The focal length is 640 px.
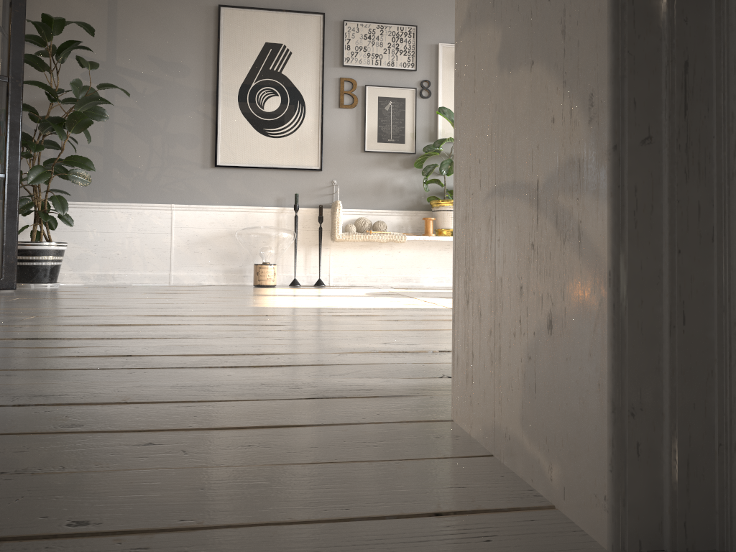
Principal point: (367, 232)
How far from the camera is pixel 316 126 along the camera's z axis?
16.1 feet

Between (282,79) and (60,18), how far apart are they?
1576 millimetres

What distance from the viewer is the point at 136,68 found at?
15.5 ft

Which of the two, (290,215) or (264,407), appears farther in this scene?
(290,215)

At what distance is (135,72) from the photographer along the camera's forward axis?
4728 millimetres

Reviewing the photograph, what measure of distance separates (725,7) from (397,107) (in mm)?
4582

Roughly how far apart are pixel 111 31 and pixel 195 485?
4758 mm

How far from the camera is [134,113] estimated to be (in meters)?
4.72

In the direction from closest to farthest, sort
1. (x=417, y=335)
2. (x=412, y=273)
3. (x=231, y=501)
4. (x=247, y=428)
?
1. (x=231, y=501)
2. (x=247, y=428)
3. (x=417, y=335)
4. (x=412, y=273)

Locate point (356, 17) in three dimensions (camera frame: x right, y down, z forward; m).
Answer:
(-0.09, -1.70, 5.03)

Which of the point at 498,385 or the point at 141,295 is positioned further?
the point at 141,295

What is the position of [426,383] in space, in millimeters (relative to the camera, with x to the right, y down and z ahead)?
(107, 276, 1165)

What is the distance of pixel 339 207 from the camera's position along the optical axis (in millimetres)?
4633

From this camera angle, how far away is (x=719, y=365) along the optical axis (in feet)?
1.68

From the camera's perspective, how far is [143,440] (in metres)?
0.79

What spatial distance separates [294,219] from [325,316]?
2532 millimetres

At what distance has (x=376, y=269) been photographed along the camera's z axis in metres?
4.98

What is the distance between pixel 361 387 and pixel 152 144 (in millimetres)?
4058

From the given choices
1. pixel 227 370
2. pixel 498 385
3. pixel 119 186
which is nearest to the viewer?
pixel 498 385

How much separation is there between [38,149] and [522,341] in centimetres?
403

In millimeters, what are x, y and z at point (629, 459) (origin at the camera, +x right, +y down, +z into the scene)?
(208, 180, 505)

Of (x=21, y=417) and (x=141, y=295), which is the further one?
(x=141, y=295)

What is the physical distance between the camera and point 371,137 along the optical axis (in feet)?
16.4
